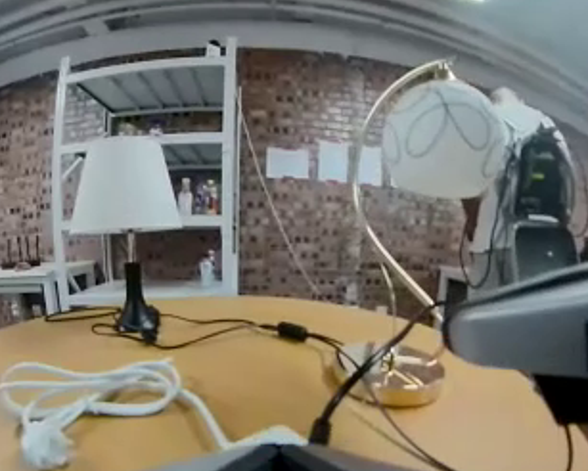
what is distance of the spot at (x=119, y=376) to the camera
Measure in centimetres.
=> 23.5
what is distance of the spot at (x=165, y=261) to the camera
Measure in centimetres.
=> 183.0
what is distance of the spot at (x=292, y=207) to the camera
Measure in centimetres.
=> 196.6
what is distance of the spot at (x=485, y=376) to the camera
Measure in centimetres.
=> 33.5
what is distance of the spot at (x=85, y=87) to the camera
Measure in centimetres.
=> 133.1
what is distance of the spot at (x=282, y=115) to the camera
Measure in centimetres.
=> 195.6
